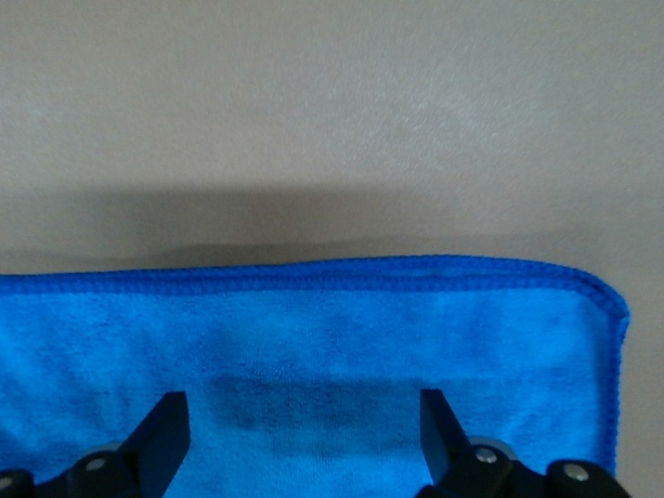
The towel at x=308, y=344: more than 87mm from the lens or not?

Yep.

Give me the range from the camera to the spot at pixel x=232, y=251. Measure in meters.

I'd estimate 0.151m.

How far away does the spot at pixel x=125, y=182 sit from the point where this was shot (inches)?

Depth: 5.7in.

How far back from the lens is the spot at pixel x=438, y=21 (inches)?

5.3in or so.

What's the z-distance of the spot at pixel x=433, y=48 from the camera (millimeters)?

Approximately 136mm.

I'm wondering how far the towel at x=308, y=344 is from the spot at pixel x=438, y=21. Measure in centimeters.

It's about 11.7cm.

